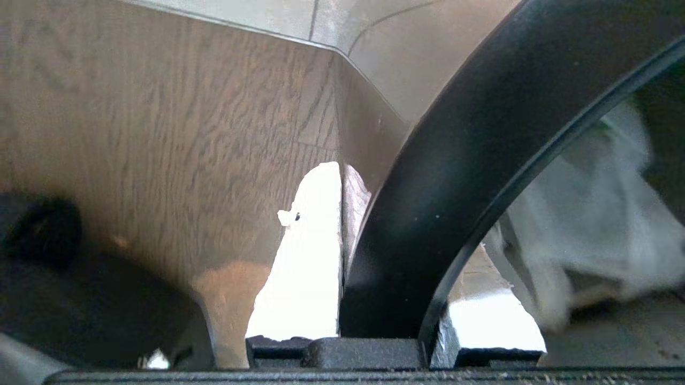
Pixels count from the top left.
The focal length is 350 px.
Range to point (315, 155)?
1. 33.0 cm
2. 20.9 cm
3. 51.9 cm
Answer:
3
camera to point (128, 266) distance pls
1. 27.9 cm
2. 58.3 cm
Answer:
2
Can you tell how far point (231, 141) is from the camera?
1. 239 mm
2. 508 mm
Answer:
2
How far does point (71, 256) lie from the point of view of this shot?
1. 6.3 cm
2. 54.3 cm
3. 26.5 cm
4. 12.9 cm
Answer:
2
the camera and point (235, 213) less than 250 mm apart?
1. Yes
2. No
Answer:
2
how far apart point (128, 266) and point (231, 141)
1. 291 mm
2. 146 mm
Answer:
1
